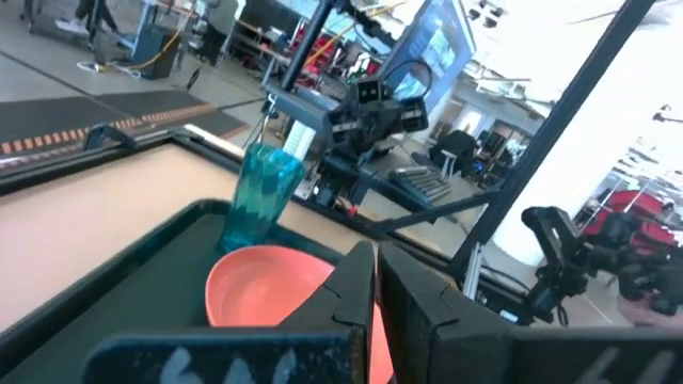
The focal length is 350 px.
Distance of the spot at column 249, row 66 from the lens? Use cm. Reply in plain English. Seen from the camera, the spot at column 249, row 66 lies at a depth of 568.7cm.
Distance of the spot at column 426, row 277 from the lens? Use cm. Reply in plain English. Seen from the camera, the spot at column 426, row 277 lies at a depth of 7.8cm.
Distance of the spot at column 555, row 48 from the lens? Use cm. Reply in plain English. Seen from the camera, the spot at column 555, row 48 lies at a depth of 449.5cm.
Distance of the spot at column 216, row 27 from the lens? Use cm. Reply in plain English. Seen from the camera, the spot at column 216, row 27 lies at a depth of 533.0cm.
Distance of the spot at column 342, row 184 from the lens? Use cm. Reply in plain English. Seen from the camera, the spot at column 342, row 184 lies at a depth of 80.6cm.
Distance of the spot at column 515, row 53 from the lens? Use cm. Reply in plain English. Seen from the camera, the spot at column 515, row 53 lies at a depth of 468.5cm.
